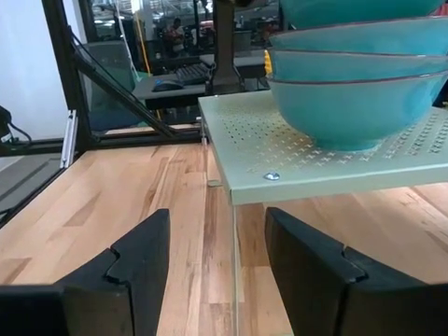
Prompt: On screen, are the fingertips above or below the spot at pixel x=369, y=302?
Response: above

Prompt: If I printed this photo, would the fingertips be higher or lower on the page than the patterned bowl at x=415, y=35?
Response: lower

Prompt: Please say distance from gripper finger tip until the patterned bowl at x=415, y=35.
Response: 15 cm

